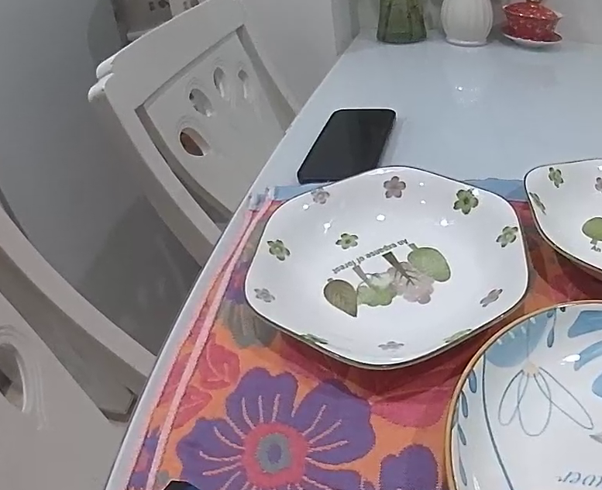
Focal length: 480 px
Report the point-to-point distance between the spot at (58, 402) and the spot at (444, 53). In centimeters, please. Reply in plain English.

Somewhere around 75.6 cm.

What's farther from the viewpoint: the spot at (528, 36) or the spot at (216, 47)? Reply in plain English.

Looks like the spot at (528, 36).

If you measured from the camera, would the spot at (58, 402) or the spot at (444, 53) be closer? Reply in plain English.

Closer: the spot at (58, 402)

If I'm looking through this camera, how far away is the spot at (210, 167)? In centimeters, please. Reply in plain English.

About 56.6 cm.

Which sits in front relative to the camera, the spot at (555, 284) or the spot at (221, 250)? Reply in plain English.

I'd say the spot at (555, 284).

